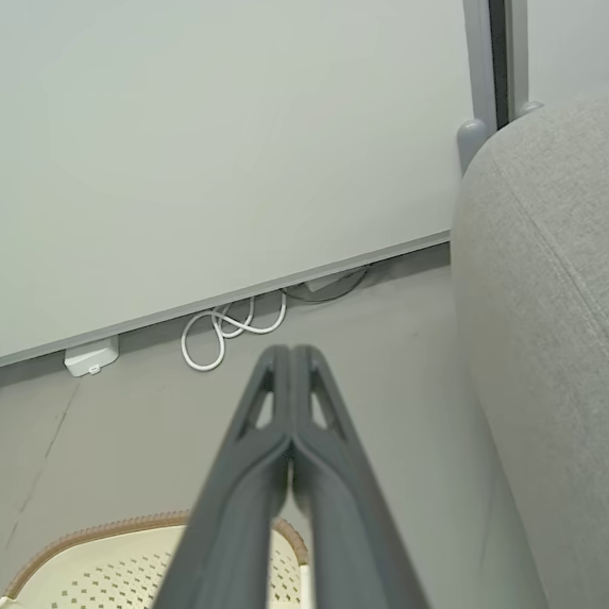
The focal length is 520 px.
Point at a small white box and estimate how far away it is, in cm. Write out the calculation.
Pixel: (94, 355)
Endpoints: (66, 365), (118, 350)
Size in pixels = √((118 - 66)² + (365 - 350)²) = 54 px
Real size ≈ 9.7 cm
Distance from the camera = focal length × real size / size in pixels = 520 × 9.7 / 54 = 93.4 cm
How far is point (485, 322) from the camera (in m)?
0.396
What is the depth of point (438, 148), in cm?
71.9
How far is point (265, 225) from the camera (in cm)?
78.6
